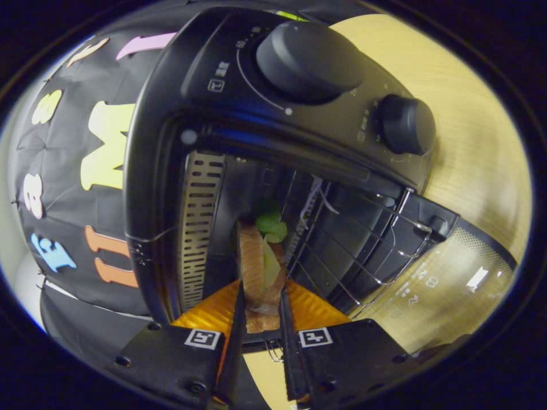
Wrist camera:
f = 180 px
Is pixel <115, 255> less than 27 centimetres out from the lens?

Nope

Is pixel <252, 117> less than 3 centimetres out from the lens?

Nope

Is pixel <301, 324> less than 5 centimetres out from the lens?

Nope

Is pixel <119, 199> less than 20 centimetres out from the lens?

Nope

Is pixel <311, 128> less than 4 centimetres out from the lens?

Nope

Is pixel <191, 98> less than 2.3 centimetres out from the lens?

Nope

